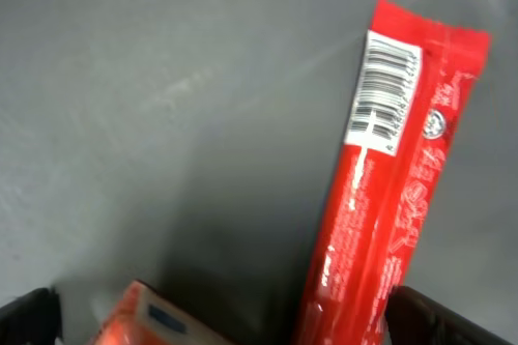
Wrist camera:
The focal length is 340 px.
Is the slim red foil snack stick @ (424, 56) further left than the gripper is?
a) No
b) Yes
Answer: a
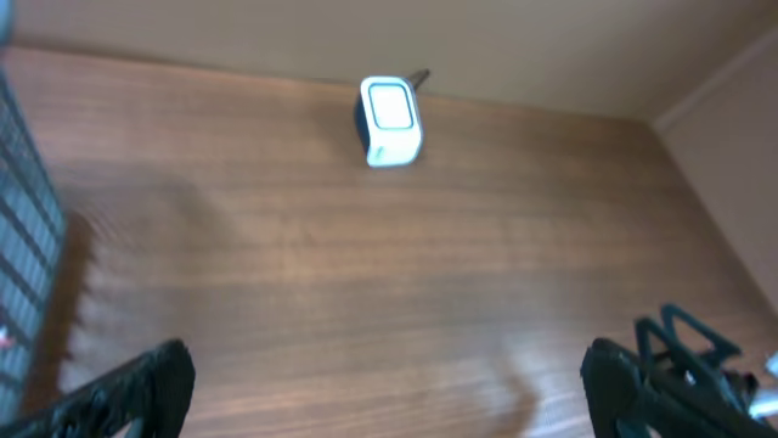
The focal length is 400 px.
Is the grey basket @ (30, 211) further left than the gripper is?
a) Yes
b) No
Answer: a
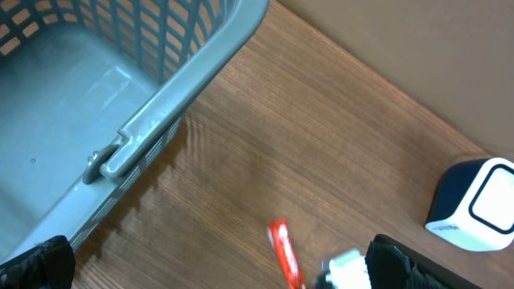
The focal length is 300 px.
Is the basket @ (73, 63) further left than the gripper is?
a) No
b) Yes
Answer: b
